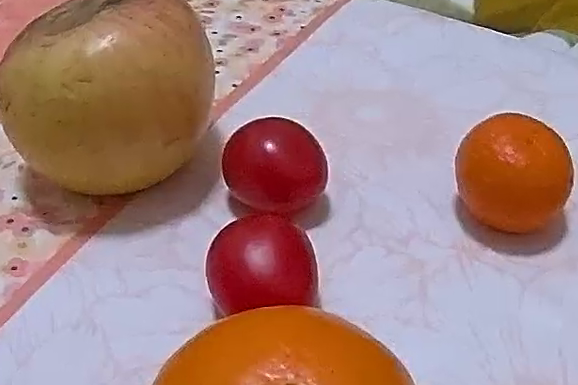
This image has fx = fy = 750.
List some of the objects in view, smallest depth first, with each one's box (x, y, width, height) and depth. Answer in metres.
red cherry tomato: [206, 213, 111, 102]; 0.191 m
red cherry tomato: [222, 117, 106, 98]; 0.221 m

